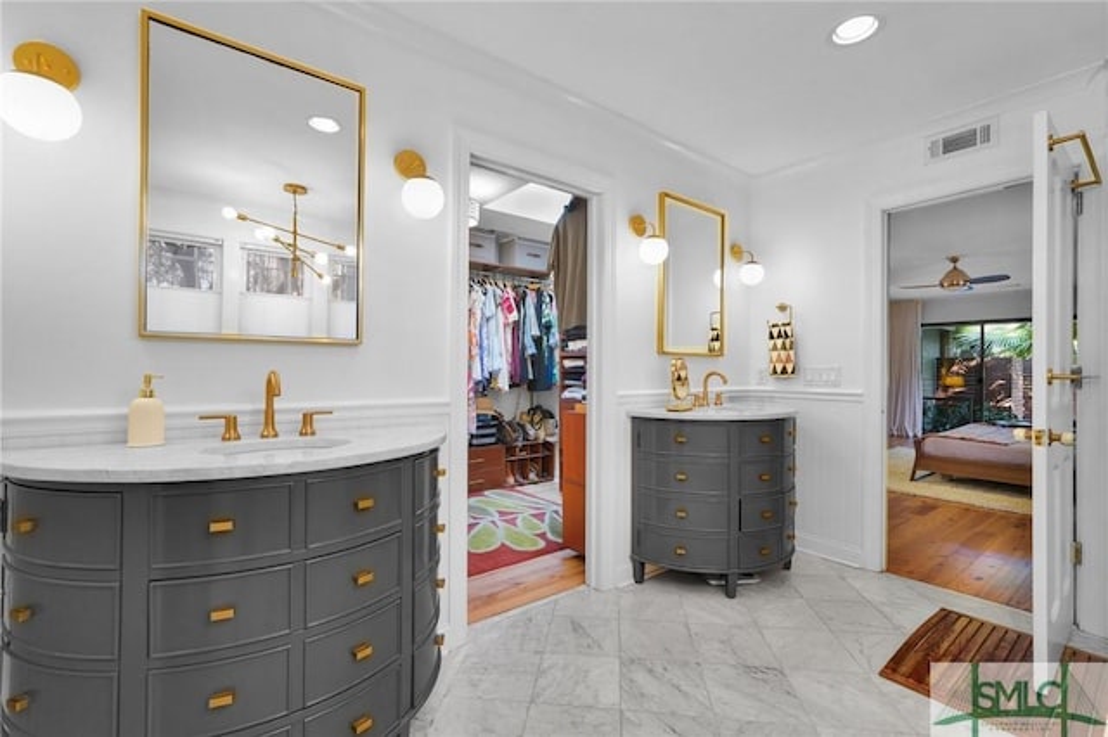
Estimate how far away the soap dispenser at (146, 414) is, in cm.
142.8
